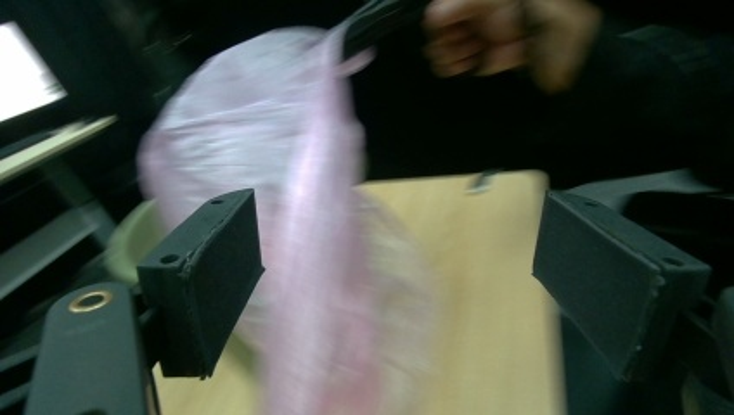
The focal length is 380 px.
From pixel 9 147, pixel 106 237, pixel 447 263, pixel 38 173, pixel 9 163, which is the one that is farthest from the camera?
pixel 106 237

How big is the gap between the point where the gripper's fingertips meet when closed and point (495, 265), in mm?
363

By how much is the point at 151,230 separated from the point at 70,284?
7.035 feet

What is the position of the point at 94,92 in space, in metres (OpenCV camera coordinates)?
(-1.421, -0.602, 1.942)

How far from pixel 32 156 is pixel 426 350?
5.587 feet

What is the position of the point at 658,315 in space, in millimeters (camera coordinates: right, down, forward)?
(49, 18, 62)

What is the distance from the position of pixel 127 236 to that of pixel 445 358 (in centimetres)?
31.1

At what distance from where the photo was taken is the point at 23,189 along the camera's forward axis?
1.699 m

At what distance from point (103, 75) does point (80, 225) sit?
2.627 feet

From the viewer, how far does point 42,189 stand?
1.768 meters

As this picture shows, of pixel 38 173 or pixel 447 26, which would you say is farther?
pixel 38 173

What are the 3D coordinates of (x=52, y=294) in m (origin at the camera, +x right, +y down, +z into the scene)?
(-1.599, 0.444, 1.897)

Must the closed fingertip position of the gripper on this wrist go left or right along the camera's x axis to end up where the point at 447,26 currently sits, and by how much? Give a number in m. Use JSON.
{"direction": "right", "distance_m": 0.056}

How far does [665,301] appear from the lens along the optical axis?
0.201ft

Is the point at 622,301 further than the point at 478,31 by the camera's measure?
No

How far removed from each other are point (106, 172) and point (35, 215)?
1.306 feet

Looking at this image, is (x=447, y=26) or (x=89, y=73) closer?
(x=447, y=26)

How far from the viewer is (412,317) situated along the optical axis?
415 millimetres

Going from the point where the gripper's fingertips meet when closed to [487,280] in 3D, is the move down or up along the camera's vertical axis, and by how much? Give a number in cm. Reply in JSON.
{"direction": "down", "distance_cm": 7.6}

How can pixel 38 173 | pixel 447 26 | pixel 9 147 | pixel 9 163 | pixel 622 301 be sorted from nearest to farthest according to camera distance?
pixel 622 301 < pixel 447 26 < pixel 9 163 < pixel 9 147 < pixel 38 173

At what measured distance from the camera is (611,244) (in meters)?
0.071

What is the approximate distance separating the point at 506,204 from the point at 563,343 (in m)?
0.224

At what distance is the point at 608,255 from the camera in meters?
0.071

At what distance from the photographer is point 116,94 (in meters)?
2.021

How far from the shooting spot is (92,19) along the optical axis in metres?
1.917

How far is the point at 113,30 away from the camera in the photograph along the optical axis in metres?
1.999

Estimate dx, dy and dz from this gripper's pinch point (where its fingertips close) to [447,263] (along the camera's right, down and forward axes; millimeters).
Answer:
(91, 62, 354)
